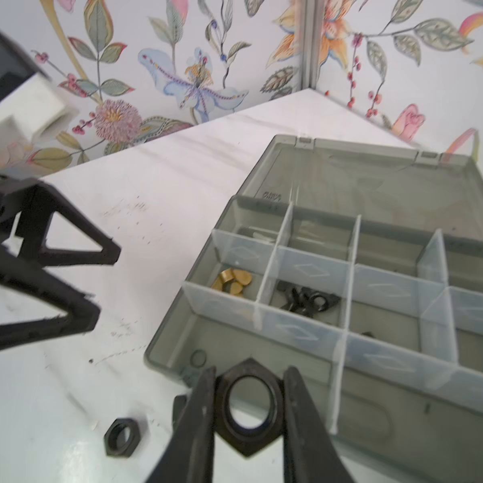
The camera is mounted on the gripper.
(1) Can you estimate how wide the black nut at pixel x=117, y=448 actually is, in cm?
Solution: I'd put it at 2.8 cm.
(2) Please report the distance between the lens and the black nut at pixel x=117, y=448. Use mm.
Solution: The depth is 216 mm.
